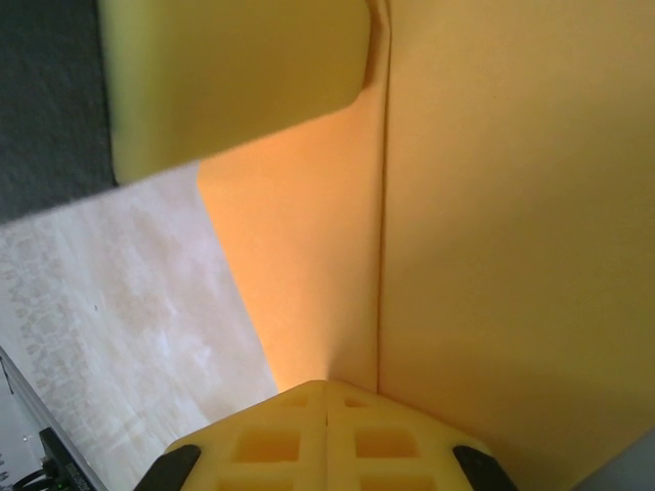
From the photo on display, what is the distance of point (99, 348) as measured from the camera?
211 mm

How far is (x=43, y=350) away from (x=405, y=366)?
34.8 cm

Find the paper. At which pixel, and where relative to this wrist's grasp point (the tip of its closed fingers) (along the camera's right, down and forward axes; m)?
(491, 256), offset (0.023, -0.034, -0.034)

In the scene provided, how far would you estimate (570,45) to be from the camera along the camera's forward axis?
0.152 ft

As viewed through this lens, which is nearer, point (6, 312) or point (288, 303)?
point (288, 303)

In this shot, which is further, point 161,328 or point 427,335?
point 161,328

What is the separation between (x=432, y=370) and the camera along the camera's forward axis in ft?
0.236

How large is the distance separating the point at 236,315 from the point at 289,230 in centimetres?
3.8

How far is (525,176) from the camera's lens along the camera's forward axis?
5.3cm

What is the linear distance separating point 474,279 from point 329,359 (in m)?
0.040

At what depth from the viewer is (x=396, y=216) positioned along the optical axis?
0.222 feet

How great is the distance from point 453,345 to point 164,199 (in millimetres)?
93

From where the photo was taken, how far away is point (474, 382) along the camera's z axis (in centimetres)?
6.7

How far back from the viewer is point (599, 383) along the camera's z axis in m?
0.055

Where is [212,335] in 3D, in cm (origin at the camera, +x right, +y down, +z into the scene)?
(-3.6, 2.6, 12.4)

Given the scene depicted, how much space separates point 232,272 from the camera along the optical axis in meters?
0.106

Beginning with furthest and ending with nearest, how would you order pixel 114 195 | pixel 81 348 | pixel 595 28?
pixel 81 348 → pixel 114 195 → pixel 595 28

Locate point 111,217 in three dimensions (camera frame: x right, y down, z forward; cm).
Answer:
(-8.2, -1.2, 15.2)
